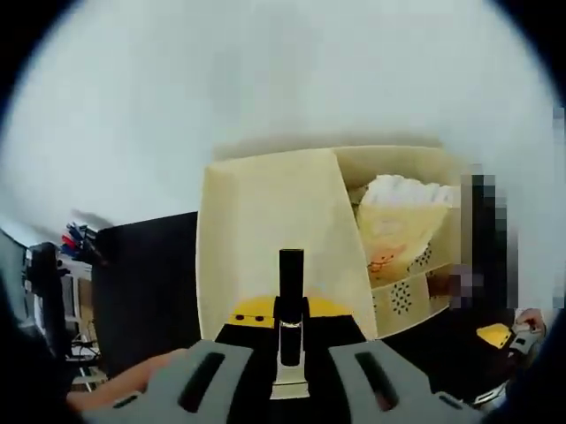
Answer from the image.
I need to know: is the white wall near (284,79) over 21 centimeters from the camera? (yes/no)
No

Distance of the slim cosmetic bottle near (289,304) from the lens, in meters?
Estimated at 0.100 meters.

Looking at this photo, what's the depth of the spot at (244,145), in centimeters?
Close to 21.0 centimeters.

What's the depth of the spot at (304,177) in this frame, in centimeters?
About 16.8 centimeters from the camera.

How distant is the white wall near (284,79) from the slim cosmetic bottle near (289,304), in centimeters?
Close to 18.2 centimeters.

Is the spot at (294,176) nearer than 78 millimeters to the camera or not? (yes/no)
No

